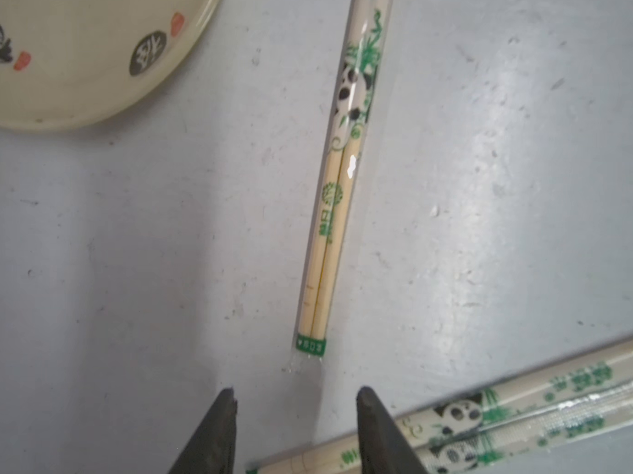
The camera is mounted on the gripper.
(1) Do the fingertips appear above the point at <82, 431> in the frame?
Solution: Yes.
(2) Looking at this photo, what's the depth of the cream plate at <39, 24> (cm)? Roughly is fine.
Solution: 12 cm.
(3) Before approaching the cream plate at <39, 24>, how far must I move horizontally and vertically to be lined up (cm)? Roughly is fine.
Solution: Left: 9 cm, up: 10 cm.
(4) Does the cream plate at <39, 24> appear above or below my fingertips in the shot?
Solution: Above.
